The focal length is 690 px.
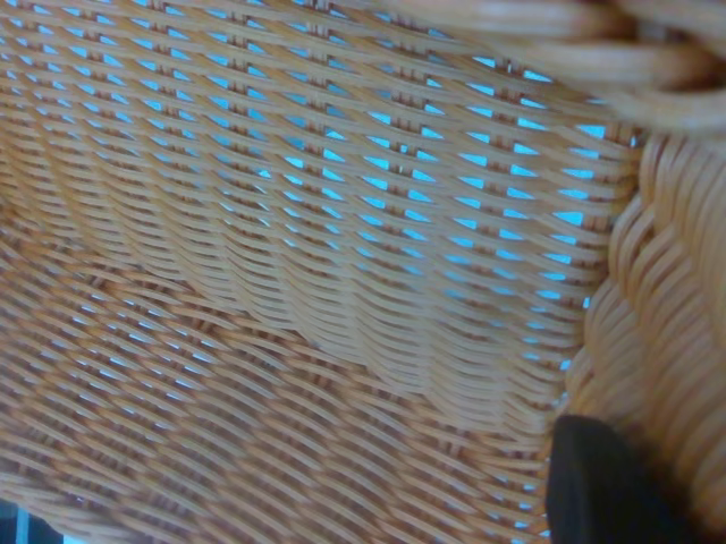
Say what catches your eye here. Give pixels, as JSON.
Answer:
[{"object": "brown basket", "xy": [284, 294]}]

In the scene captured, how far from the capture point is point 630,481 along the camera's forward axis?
99 mm
